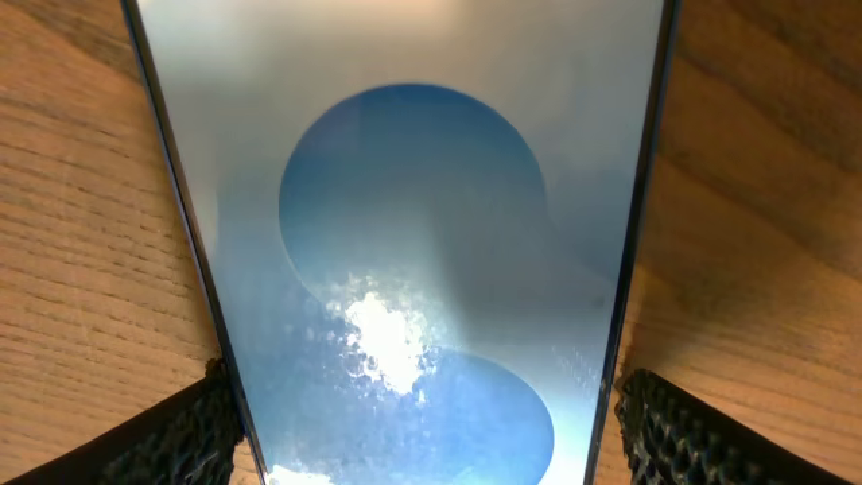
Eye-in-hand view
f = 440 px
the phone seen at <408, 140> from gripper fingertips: 6 cm
